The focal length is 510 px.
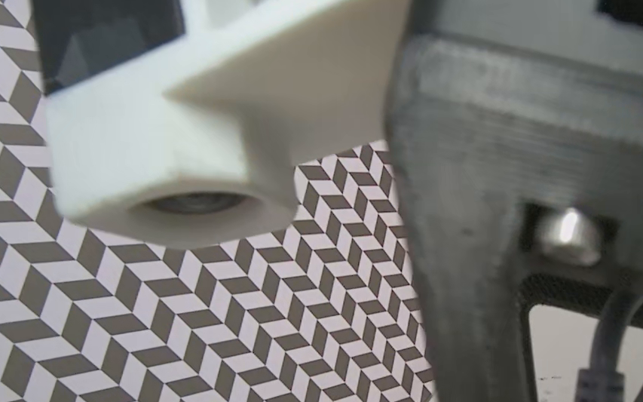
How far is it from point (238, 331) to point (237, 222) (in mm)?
484

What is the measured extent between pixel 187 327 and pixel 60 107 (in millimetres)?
484

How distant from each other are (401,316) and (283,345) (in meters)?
0.15

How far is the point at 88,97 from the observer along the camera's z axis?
10.6cm

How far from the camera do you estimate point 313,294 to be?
0.62m

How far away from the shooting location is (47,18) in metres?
0.11

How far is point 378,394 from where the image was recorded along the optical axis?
2.029 ft

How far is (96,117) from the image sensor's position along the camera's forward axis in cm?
10.5

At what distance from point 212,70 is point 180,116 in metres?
0.01

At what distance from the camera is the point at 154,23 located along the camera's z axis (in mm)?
102

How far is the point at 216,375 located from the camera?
1.850 ft

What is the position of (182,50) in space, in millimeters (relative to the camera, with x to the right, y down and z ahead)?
(-19, -21, 99)

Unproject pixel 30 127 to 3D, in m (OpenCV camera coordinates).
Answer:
(-0.225, -0.048, 0.555)

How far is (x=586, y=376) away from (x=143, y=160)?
0.09m

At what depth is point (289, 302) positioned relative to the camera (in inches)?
23.82

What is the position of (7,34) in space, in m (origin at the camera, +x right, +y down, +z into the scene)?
(-0.236, -0.118, 0.562)

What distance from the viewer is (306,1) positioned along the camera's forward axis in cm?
8.9

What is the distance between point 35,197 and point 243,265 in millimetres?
168
